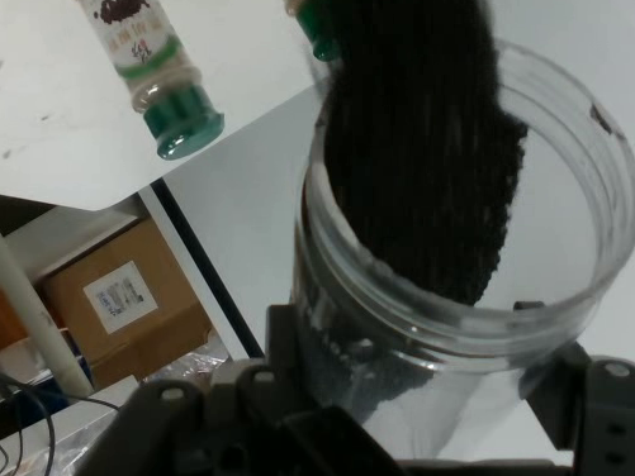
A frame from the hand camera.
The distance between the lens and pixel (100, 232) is 124.8 cm.
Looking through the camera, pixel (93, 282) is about 128.5 cm away.
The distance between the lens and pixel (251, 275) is 93.3 cm.
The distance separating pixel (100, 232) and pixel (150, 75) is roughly 93.2 cm.
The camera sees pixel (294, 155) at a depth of 91.9 cm.
